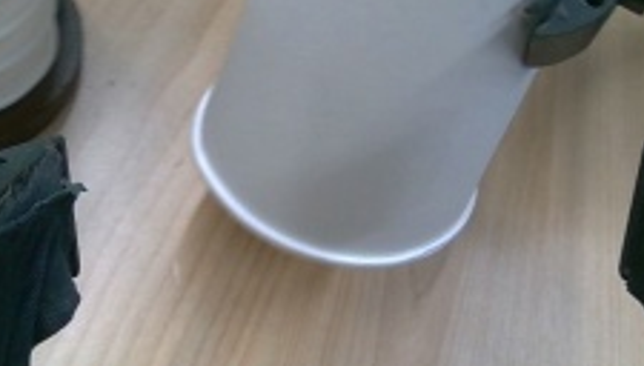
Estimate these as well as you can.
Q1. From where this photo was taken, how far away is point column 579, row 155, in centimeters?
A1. 28.1 cm, roughly.

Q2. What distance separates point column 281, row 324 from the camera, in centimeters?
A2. About 19.8 cm.

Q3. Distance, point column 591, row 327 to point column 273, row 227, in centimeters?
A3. They're about 13.5 cm apart.

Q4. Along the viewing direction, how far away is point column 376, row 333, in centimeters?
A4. About 20.7 cm from the camera.

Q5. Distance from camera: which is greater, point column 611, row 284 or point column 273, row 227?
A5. Point column 611, row 284 is the farther one.

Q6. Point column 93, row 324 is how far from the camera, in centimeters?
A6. I'd say 18.0 cm.

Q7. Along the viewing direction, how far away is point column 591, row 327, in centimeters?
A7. Maybe 23.5 cm.

